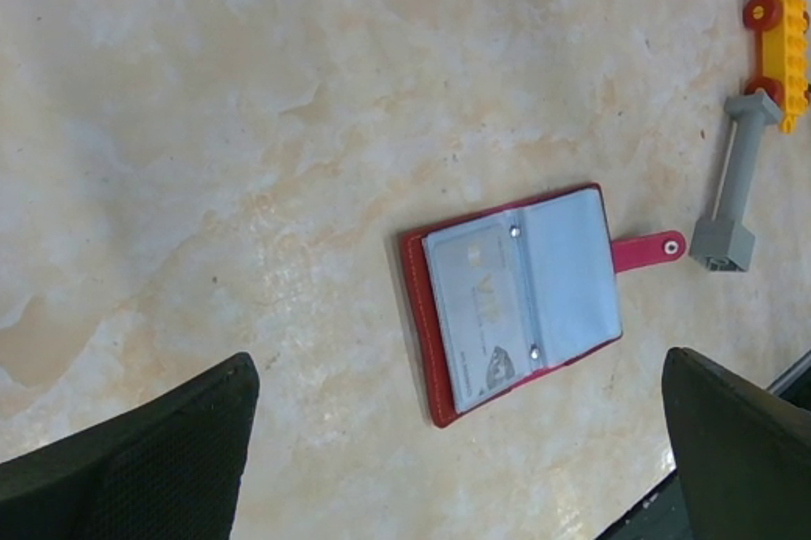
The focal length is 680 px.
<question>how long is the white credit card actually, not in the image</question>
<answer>9.2 centimeters</answer>
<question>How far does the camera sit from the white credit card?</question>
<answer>36.0 centimeters</answer>
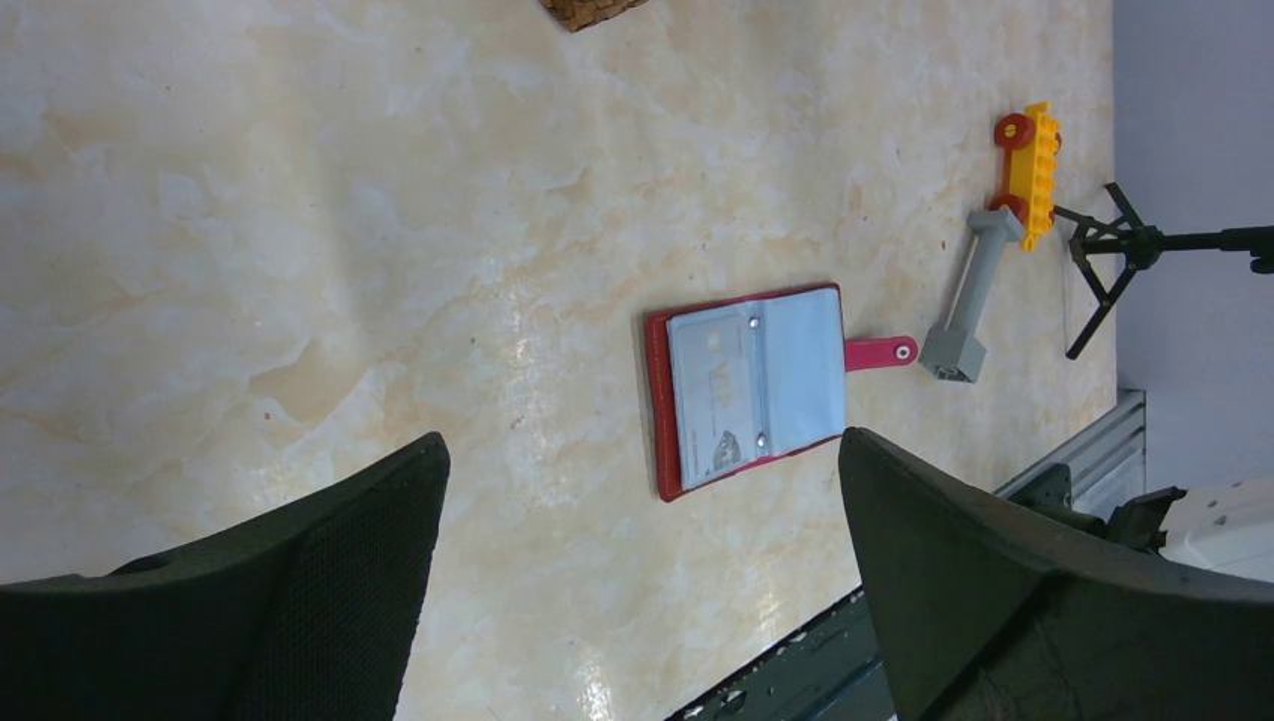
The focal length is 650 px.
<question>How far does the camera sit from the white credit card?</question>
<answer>36.0 centimeters</answer>
